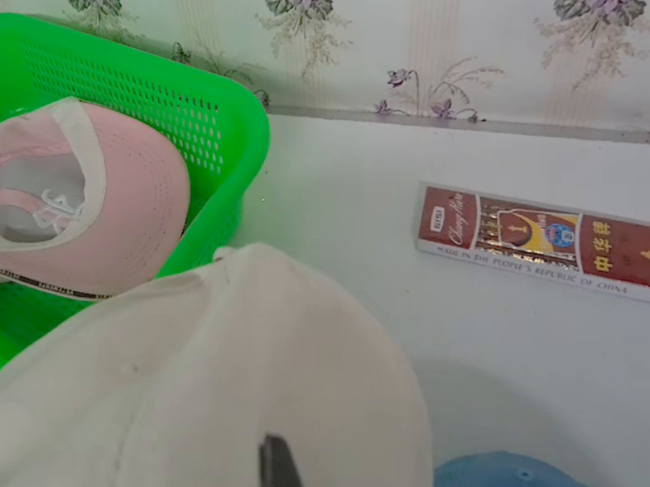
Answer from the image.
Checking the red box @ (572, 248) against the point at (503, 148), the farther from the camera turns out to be the point at (503, 148).
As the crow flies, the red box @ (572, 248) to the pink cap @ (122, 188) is 0.346 metres.
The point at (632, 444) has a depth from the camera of 0.377 metres.
